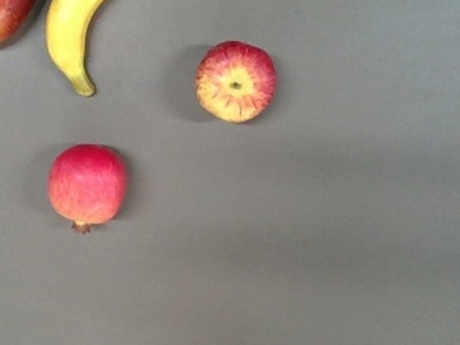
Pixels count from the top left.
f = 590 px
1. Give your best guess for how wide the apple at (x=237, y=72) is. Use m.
0.073 m
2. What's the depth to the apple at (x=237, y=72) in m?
0.525 m
